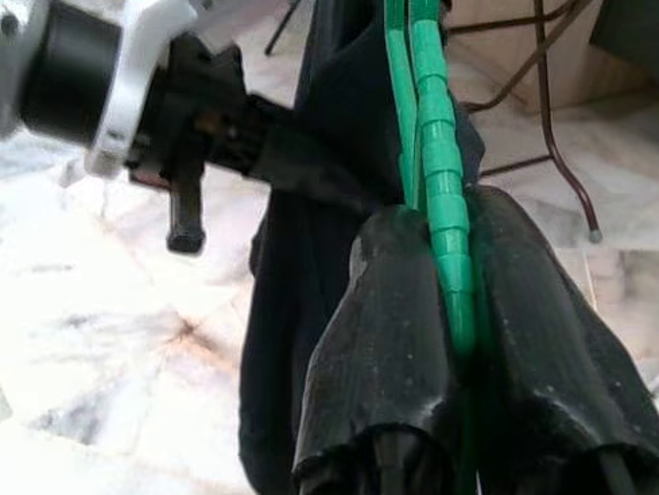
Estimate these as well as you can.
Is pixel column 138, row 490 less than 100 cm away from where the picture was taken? yep
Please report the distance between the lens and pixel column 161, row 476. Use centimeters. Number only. 82.6
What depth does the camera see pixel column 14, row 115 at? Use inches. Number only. 7.3
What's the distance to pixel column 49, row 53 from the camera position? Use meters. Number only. 0.179
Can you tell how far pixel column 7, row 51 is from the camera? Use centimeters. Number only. 17.0
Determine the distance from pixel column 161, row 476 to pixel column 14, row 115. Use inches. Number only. 30.2
